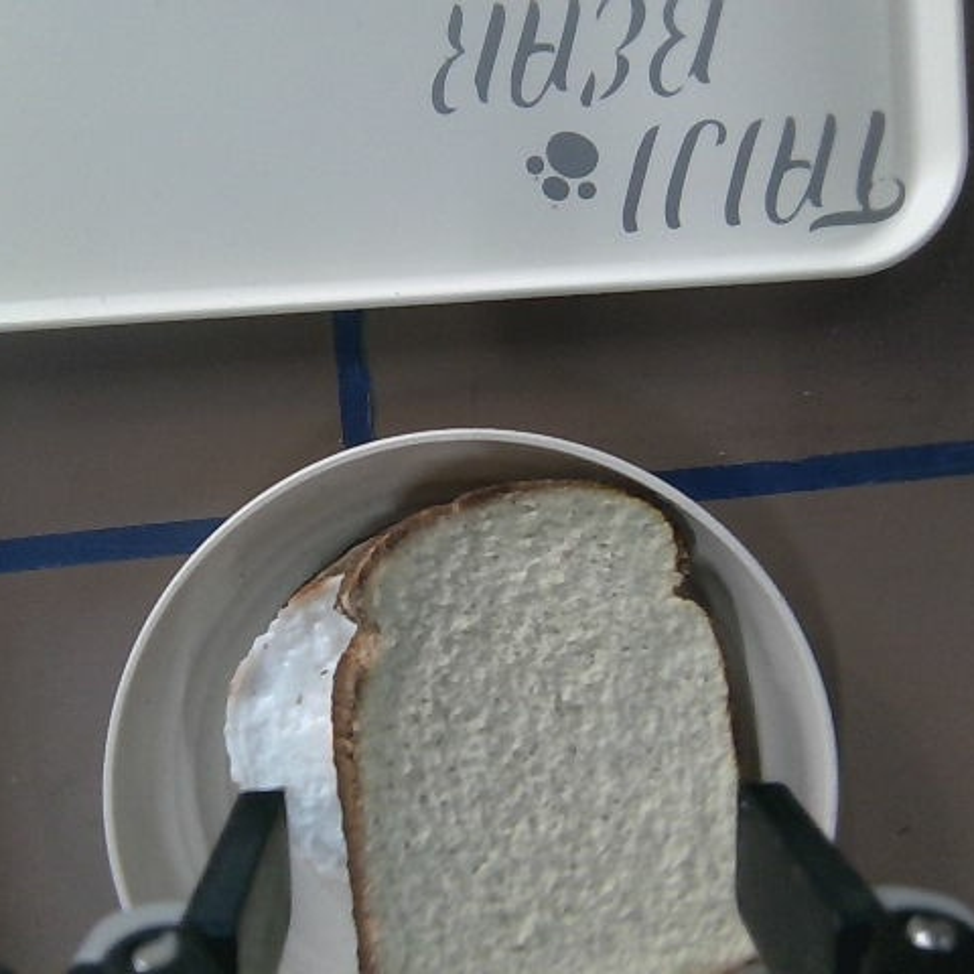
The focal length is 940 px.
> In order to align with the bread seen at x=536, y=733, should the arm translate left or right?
Right, I think.
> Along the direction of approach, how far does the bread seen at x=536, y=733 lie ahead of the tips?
Estimated 3.0 inches.
